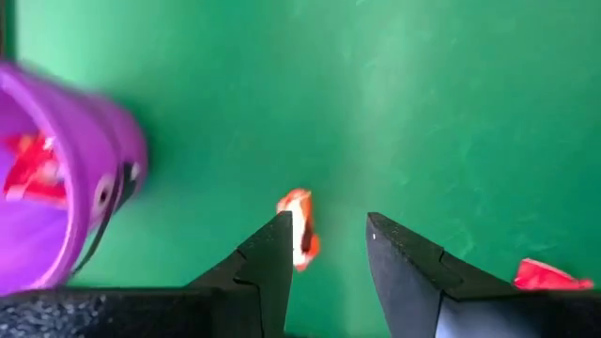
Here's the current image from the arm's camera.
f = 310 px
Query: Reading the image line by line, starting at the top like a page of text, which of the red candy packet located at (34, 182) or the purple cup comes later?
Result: the red candy packet
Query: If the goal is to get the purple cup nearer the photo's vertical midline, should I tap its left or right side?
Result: left
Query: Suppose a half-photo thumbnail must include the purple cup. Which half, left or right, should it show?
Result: left
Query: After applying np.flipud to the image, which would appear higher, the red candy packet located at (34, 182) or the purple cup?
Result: the red candy packet
